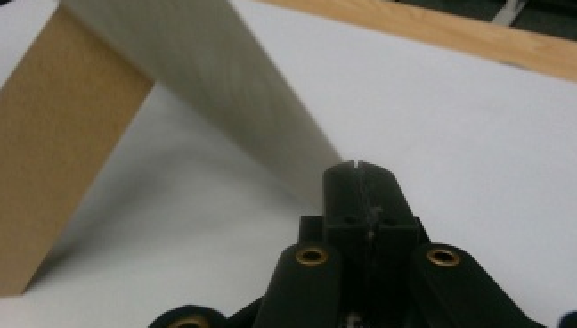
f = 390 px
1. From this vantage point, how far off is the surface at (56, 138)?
From where the picture was taken, the surface at (56, 138) is about 175 millimetres away.
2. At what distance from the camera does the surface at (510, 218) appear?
The camera is separated from the surface at (510, 218) by 217 millimetres.
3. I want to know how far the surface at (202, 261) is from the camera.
In this image, the depth of the surface at (202, 261) is roughly 225 millimetres.
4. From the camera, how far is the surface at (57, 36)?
The camera is separated from the surface at (57, 36) by 155 millimetres.
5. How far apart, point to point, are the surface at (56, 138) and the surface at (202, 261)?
The surface at (56, 138) and the surface at (202, 261) are 98 millimetres apart.
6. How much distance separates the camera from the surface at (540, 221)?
Measured from the camera, the surface at (540, 221) is 213 millimetres away.
